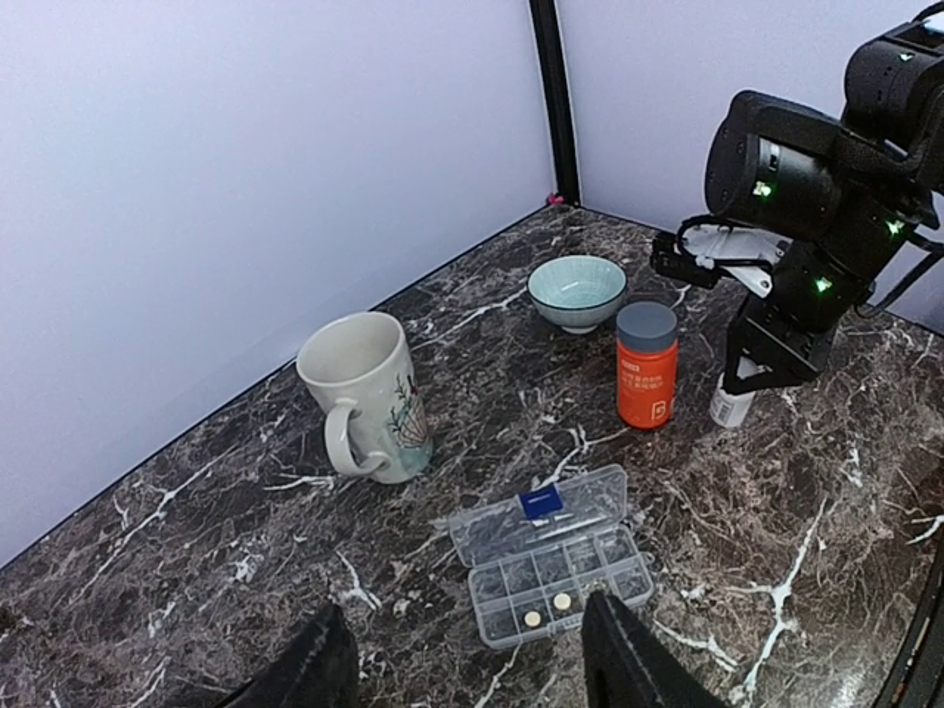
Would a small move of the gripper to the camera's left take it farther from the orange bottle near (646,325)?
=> yes
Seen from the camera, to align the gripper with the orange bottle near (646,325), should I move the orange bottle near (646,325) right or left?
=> left
